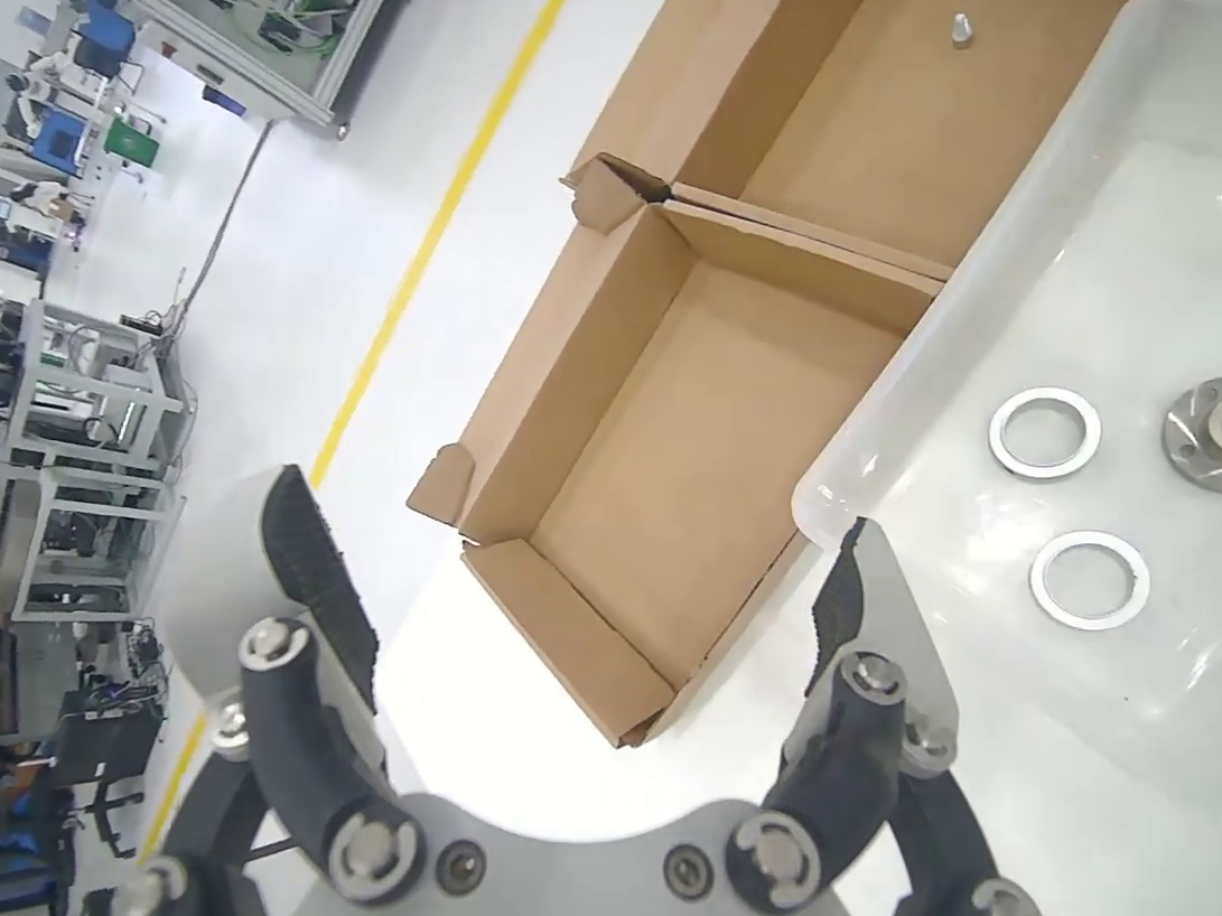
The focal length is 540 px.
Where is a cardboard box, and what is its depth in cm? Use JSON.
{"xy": [688, 354], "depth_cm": 42.6}
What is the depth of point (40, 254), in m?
4.996
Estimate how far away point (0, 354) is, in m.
2.781
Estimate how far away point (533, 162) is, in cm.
166.2
